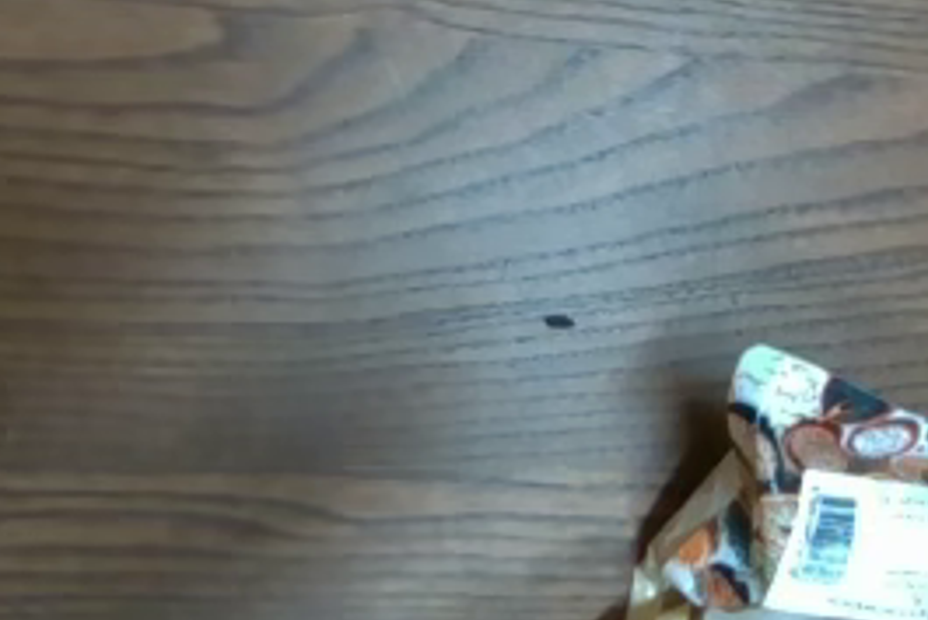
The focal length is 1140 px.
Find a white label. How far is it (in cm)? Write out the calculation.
Pixel: (866, 551)
Opposite edges: (850, 617), (871, 482)
Size in pixels = √((871 - 850)² + (617 - 482)²) = 137 px
Physical size ≈ 3.5 cm
Depth = focal length · physical size / size in pixels = 1140 · 3.5 / 137 = 29.1 cm
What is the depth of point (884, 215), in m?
0.343
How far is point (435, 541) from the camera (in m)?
0.318
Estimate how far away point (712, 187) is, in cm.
33.1
